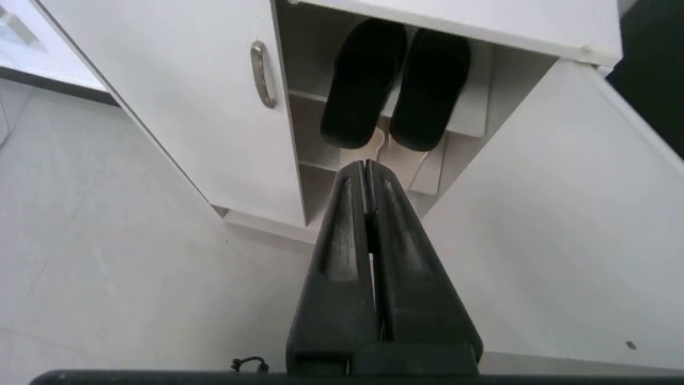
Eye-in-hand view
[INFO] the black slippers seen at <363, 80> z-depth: 49.9 centimeters
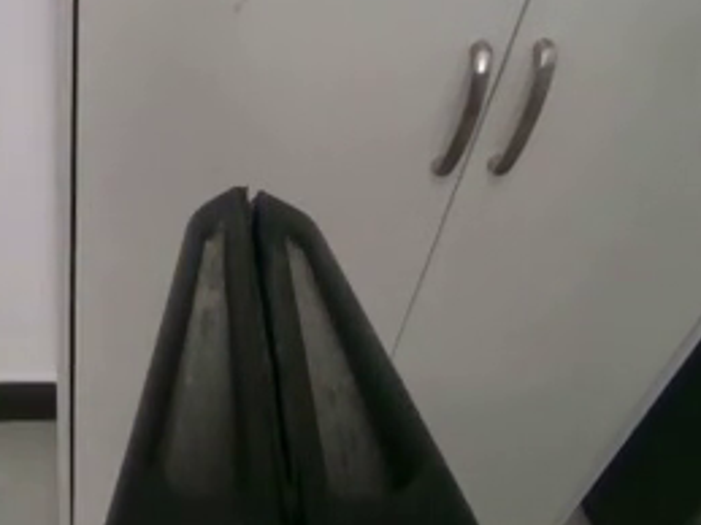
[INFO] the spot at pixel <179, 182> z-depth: 46.9 centimeters
